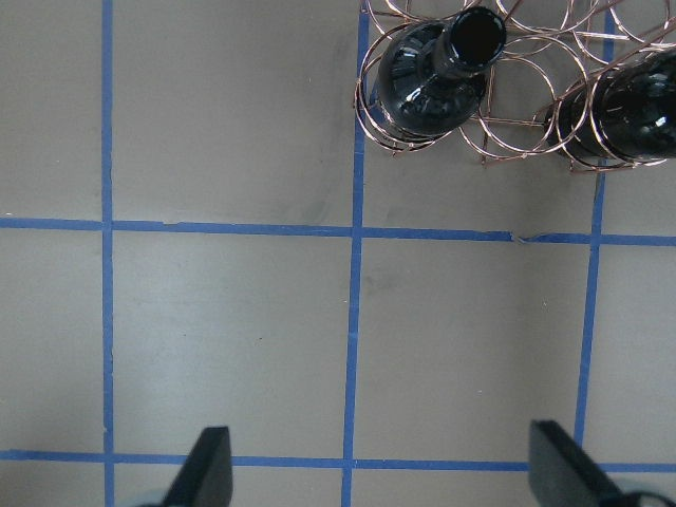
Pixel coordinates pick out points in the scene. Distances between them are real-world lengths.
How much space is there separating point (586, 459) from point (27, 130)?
53.0 cm

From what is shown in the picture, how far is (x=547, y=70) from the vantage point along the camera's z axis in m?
0.469

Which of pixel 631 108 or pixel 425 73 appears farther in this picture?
pixel 631 108

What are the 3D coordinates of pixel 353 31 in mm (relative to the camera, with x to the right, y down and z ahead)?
(9, -208, 463)

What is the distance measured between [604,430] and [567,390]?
0.060 metres

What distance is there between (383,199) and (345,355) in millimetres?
161

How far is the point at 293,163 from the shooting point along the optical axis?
18.65 inches

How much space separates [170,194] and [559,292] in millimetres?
397

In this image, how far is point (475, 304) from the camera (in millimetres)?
490

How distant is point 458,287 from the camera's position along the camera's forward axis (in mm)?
488

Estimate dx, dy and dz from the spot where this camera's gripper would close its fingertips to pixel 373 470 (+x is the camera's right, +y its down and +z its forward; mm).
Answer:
(19, 168, 345)

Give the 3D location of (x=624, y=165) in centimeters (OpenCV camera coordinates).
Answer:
(23.9, -7.3, 41.5)

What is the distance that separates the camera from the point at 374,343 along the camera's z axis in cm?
49.2

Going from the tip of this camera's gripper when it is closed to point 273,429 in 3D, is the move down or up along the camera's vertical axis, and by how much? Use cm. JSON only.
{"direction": "down", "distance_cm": 12.3}

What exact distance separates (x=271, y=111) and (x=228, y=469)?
0.383 meters

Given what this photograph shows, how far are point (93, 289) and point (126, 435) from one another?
0.502ft

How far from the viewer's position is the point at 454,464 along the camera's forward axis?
0.504 metres

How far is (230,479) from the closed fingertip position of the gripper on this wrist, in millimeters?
48

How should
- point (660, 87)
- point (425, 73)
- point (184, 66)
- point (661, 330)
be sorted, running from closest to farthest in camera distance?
point (425, 73) → point (660, 87) → point (184, 66) → point (661, 330)

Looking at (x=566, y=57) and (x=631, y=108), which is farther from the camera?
(x=566, y=57)

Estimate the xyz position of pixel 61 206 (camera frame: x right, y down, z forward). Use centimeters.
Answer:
(-27.5, -4.3, 47.4)

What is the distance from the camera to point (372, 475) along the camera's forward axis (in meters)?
0.505

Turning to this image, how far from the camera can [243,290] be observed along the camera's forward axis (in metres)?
0.485

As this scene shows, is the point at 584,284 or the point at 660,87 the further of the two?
the point at 584,284

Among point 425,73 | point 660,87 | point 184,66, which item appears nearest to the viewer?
point 425,73

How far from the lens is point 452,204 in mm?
480

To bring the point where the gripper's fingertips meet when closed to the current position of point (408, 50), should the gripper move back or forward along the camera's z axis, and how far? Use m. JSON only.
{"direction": "forward", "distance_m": 0.140}
